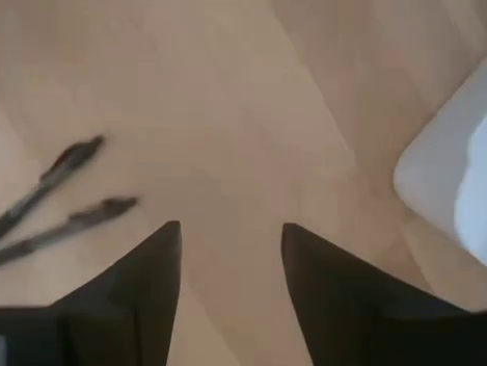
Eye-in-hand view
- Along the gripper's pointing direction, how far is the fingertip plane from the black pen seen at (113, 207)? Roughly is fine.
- Still 5 in.
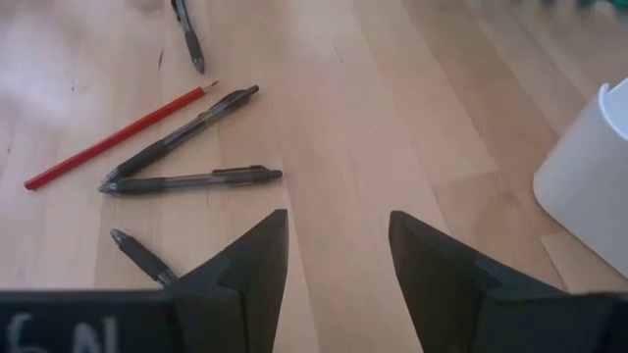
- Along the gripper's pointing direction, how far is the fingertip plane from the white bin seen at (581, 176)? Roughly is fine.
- Still 2 in.
